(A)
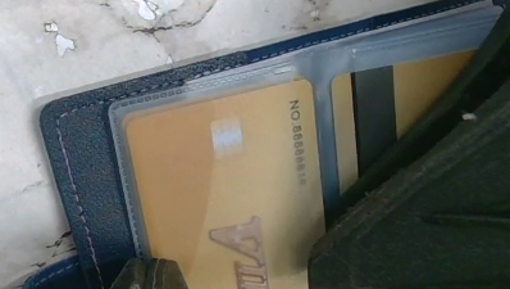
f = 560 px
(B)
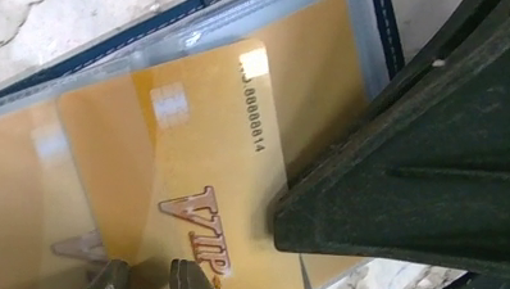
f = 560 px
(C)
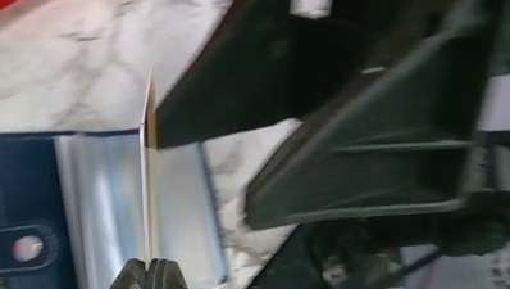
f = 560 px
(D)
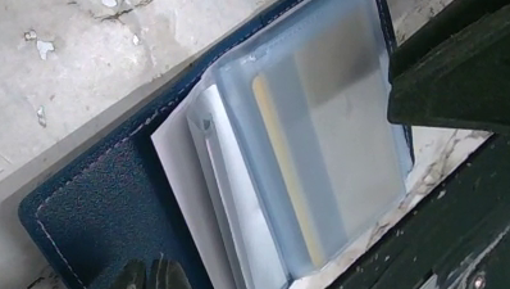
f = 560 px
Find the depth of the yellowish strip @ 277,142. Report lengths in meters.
~0.196 meters
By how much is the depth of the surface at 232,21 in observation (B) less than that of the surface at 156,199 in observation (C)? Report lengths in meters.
0.172 meters
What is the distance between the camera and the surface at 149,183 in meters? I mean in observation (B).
~0.143 meters
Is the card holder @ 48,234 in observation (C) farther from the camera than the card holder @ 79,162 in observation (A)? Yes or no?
yes
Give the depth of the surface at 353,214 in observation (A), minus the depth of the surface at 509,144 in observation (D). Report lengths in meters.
-0.183 meters
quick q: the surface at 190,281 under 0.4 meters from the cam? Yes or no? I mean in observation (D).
yes
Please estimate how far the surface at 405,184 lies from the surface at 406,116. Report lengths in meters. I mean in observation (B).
~0.018 meters
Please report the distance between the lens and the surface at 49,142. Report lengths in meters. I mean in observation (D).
~0.150 meters
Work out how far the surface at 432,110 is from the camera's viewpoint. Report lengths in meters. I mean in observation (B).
~0.134 meters
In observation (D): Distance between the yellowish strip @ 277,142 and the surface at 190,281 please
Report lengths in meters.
~0.057 meters
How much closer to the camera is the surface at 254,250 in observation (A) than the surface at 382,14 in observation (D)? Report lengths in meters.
0.068 meters
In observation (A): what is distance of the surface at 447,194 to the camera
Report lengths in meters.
~0.143 meters
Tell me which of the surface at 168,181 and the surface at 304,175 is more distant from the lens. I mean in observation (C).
the surface at 168,181
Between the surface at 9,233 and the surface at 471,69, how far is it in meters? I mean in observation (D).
~0.141 meters
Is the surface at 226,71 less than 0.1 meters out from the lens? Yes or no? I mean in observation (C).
no
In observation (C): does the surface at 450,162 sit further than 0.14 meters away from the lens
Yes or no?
yes
